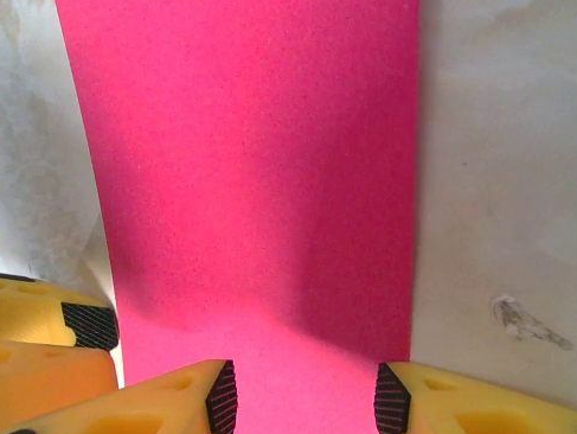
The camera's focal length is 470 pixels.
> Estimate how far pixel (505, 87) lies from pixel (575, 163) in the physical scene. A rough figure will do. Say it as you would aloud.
fourteen millimetres
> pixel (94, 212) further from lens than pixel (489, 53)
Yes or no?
yes
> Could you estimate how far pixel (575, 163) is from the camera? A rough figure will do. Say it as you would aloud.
sixty millimetres
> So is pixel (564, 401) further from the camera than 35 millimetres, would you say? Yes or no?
yes
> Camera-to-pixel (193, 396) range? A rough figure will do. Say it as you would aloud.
seventy-five millimetres
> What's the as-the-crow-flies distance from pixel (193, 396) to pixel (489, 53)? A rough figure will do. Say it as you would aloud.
sixty-eight millimetres
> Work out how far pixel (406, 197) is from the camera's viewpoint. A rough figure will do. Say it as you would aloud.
seventy-seven millimetres
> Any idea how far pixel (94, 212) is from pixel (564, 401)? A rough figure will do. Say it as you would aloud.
one hundred thirty-two millimetres
